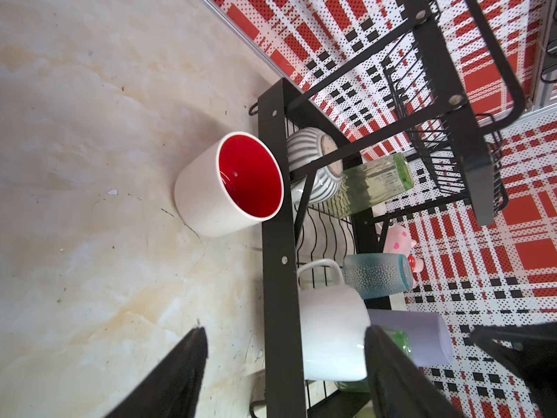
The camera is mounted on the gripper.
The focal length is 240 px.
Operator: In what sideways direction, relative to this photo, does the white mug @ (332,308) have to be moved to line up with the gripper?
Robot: left
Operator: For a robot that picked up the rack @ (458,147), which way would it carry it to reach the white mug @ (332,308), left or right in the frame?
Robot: left
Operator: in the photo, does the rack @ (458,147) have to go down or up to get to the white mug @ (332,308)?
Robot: down
